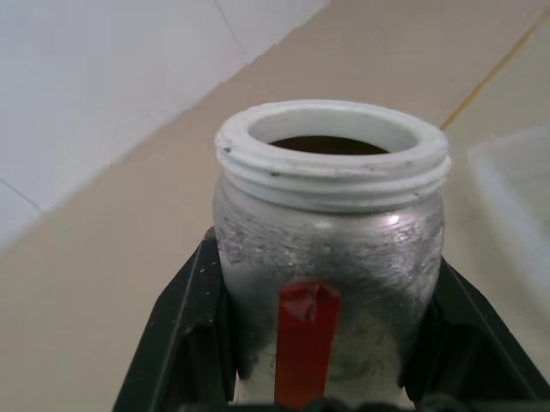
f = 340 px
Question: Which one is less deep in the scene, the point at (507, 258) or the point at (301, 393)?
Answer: The point at (301, 393)

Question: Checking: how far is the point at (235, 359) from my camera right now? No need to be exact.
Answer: About 69 millimetres

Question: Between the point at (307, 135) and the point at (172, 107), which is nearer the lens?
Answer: The point at (307, 135)

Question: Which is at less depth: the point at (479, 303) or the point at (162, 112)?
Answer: The point at (479, 303)

